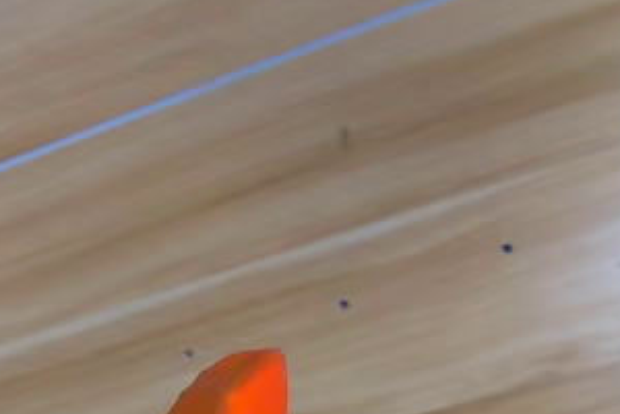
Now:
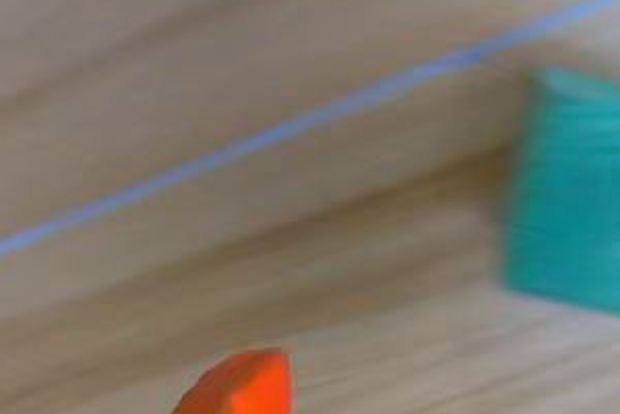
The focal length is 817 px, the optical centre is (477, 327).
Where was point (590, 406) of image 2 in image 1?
out of view
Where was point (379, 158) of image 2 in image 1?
out of view
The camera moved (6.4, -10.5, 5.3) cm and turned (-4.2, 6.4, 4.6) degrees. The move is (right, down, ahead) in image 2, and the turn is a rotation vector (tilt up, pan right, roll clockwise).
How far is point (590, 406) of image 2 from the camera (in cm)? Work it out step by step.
Same point in image 1: out of view, so can't triangulate
Depth by eye ≈ 23.2 cm
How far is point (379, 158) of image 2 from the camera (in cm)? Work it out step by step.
Same point in image 1: out of view, so can't triangulate
Depth by eye ≈ 20.3 cm
